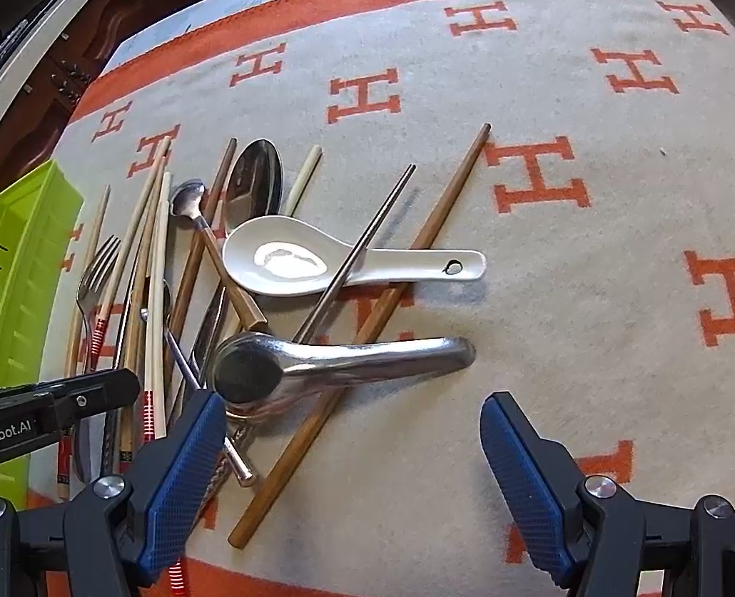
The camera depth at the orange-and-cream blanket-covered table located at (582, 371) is 15.9 centimeters.
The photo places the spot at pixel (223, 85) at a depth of 31.2 centimeters.
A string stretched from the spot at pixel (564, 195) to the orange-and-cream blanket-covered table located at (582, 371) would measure 8.5 centimeters.
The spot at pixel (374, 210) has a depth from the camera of 21.8 centimeters.
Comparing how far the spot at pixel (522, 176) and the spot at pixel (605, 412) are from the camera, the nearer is the spot at pixel (605, 412).
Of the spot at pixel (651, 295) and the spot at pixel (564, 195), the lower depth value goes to the spot at pixel (651, 295).
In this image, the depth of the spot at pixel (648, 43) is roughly 21.1 centimeters.
